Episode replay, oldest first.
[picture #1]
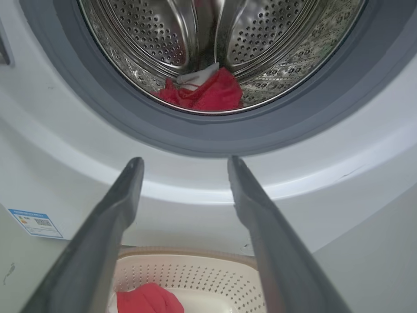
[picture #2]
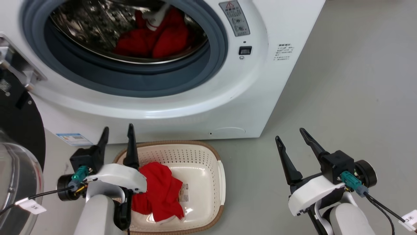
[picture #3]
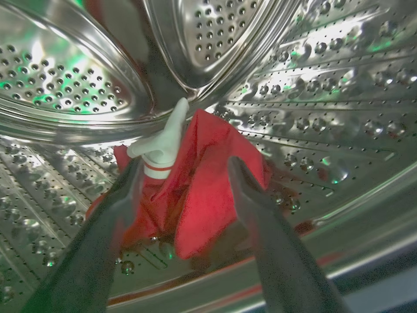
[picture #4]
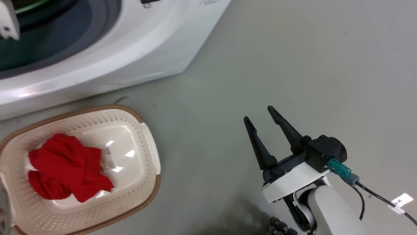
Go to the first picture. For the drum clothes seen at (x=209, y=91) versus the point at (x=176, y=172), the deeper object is the drum clothes seen at (x=209, y=91).
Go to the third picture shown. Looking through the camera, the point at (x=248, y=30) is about 31.7 cm away.
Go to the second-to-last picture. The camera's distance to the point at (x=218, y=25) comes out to 29.9 cm.
